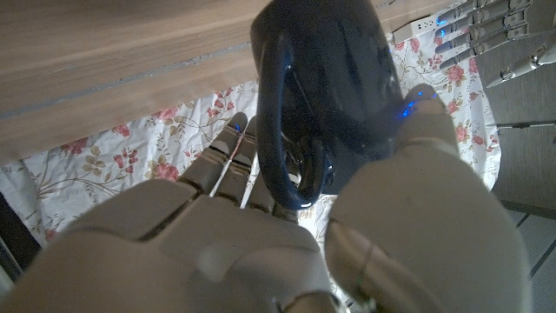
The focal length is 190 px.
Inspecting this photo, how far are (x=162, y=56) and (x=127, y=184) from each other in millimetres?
382

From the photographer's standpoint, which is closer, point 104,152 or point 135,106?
point 135,106

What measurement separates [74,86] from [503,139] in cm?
212.9

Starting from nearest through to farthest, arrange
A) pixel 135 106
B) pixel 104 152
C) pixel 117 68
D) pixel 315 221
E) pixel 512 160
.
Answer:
pixel 117 68 → pixel 135 106 → pixel 104 152 → pixel 315 221 → pixel 512 160

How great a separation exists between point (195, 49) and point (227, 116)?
11.48 inches

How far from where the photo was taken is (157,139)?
1.618ft

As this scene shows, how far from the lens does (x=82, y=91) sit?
240 mm

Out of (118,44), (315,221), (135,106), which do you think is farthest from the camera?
(315,221)

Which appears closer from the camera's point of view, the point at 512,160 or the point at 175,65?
the point at 175,65

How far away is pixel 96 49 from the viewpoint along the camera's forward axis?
17.8 centimetres

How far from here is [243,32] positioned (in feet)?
0.85

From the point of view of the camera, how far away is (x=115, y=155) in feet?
1.54

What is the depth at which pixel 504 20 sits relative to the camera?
307mm

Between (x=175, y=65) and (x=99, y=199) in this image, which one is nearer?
(x=175, y=65)

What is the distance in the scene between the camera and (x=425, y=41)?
2.452ft

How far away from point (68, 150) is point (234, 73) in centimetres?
41.0

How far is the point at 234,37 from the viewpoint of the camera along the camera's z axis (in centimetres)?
26.5

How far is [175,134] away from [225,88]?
0.17 meters

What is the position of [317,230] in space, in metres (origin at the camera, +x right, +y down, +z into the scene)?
(0.126, 0.216, 0.672)

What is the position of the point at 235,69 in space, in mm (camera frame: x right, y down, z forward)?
(-94, -179, 404)

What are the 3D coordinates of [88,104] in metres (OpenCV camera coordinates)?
(-0.280, -0.078, 0.283)

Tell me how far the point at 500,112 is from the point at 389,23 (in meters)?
1.39

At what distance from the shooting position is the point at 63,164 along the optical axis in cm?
44.0
